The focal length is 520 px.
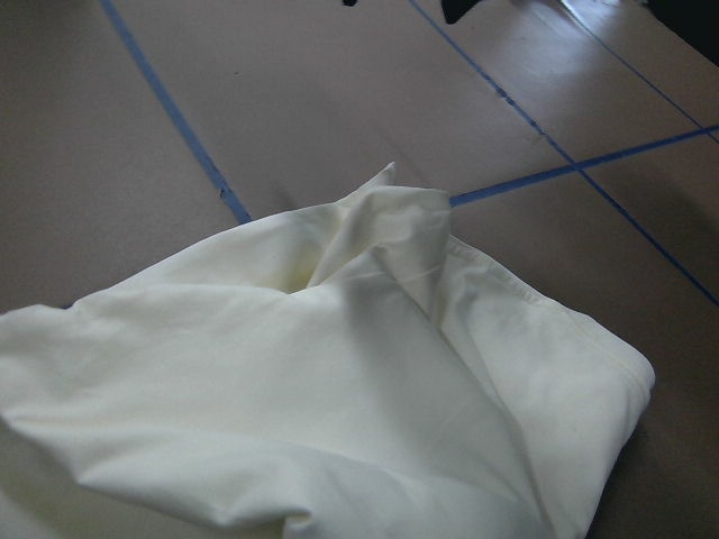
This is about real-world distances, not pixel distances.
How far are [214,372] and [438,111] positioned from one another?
331 mm

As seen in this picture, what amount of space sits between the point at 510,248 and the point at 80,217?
0.881 feet

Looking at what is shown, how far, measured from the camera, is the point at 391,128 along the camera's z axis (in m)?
0.431

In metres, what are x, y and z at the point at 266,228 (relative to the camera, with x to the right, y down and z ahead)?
(-0.056, -0.026, 0.311)

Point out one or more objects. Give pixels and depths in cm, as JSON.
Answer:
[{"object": "doubled hem", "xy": [625, 365], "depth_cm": 30.9}]

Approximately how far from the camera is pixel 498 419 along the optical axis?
26.1 cm

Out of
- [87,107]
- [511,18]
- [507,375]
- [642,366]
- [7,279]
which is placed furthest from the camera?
[511,18]

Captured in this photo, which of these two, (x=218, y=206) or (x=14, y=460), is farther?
(x=218, y=206)

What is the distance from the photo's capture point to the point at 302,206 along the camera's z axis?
0.336 metres

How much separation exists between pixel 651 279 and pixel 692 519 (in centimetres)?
17.6

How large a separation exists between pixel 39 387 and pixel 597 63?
697mm

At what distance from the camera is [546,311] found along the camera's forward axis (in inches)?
12.70

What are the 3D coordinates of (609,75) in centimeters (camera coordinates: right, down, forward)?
(30.8, -24.4, 64.5)

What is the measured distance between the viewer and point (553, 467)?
0.251 meters

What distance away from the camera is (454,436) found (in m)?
0.248

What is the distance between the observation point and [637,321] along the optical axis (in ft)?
1.128

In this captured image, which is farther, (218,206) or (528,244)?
(528,244)

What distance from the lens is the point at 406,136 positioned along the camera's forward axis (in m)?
0.428
